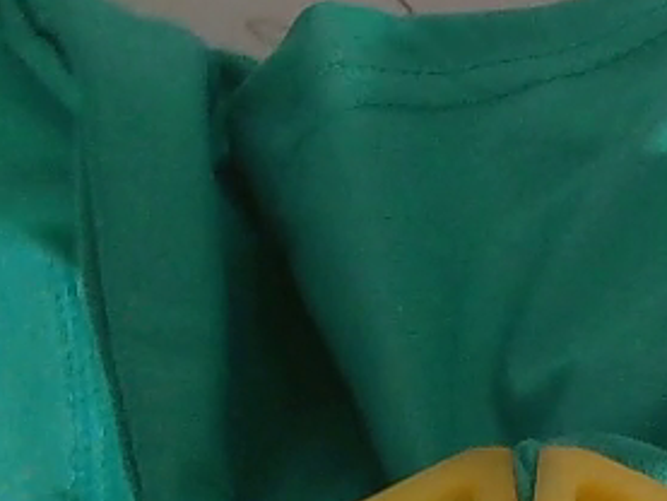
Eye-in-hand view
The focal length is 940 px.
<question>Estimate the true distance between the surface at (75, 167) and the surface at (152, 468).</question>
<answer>Approx. 4.7 centimetres.</answer>
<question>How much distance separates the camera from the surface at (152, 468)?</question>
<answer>Approx. 15.3 centimetres.</answer>
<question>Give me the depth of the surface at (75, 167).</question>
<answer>Approx. 15.2 centimetres.</answer>
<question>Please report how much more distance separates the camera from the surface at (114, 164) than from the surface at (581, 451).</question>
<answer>Approx. 6.3 centimetres.</answer>
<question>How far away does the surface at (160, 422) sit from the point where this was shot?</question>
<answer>Approx. 15.3 centimetres.</answer>
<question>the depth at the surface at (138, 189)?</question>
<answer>Approx. 15.3 centimetres.</answer>
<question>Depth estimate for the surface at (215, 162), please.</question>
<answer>Approx. 16.3 centimetres.</answer>
